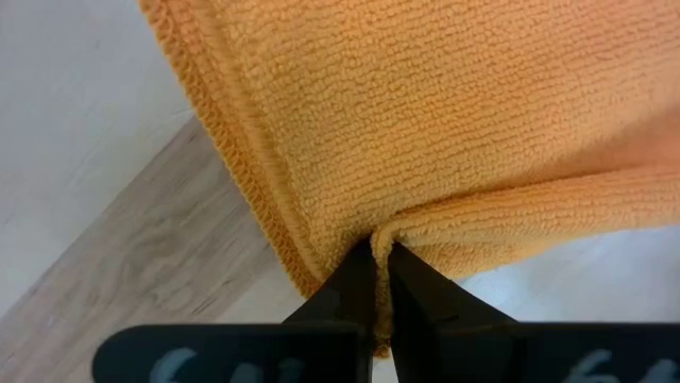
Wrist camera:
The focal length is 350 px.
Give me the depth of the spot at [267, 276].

Roughly 4.4 inches from the viewpoint.

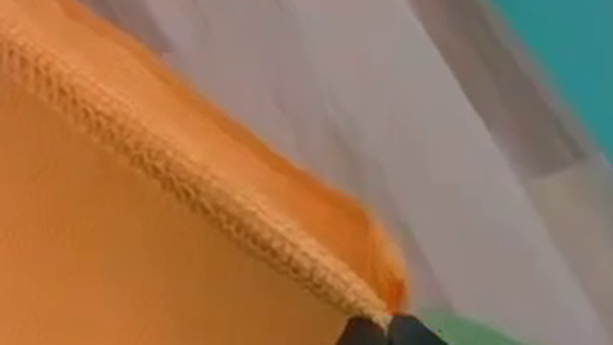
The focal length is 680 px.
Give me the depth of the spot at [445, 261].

Roughly 8.0 inches from the viewpoint.

